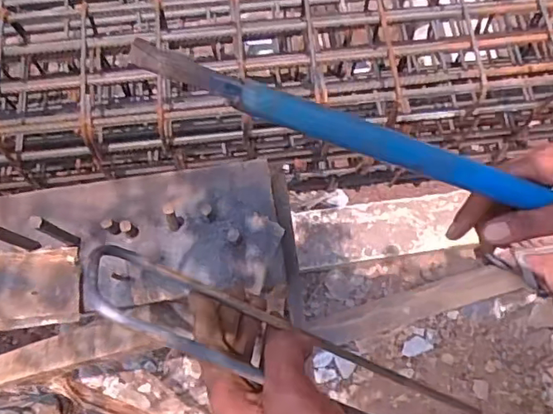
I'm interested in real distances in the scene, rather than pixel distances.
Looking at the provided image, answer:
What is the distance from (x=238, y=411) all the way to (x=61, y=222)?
0.274m

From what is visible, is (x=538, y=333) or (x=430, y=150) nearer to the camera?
(x=430, y=150)

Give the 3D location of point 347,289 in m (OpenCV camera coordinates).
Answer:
(0.160, 0.186, 1.271)

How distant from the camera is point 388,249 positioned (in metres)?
1.227

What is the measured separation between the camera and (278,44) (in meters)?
1.275

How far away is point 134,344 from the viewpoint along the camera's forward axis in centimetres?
52.4

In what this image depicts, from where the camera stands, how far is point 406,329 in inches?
48.00

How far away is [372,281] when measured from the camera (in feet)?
4.179

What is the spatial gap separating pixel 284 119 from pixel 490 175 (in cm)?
16.1

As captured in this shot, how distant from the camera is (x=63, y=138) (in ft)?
3.334

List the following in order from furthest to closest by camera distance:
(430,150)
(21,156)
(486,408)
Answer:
(486,408)
(21,156)
(430,150)

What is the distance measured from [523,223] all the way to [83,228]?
1.234 feet

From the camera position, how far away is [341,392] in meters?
1.193

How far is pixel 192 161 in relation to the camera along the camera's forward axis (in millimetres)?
1021

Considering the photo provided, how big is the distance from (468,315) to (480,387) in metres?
0.151

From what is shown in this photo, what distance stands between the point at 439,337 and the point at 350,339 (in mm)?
195

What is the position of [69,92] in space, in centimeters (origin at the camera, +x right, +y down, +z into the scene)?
(-37.3, -20.6, 99.9)

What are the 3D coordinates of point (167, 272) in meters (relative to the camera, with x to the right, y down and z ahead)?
(-0.082, 0.049, 0.419)

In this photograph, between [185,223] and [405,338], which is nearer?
[185,223]

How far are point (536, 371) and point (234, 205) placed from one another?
957mm

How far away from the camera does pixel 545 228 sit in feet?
1.354

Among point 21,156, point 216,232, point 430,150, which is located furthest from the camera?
point 21,156
